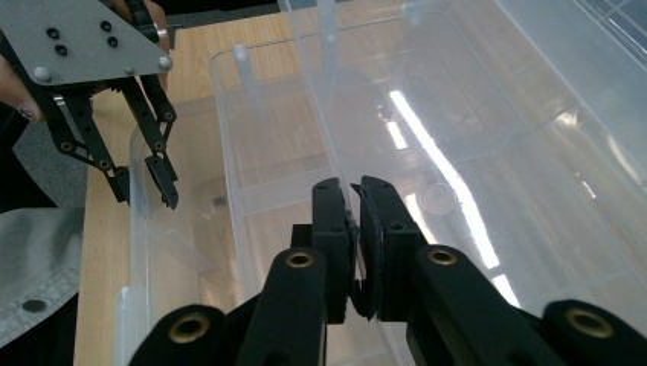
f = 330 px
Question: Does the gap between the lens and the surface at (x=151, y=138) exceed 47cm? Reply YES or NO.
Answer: NO

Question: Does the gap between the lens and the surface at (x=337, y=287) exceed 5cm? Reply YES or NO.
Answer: YES

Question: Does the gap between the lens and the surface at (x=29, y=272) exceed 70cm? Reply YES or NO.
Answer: NO

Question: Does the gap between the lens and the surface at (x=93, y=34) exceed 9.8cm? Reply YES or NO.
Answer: YES

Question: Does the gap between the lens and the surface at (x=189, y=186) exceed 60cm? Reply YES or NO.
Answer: NO

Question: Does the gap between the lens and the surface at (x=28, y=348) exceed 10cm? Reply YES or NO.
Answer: YES

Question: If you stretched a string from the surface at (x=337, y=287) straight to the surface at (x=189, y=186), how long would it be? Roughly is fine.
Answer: 29cm

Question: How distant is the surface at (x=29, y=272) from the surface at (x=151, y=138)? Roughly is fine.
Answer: 20cm

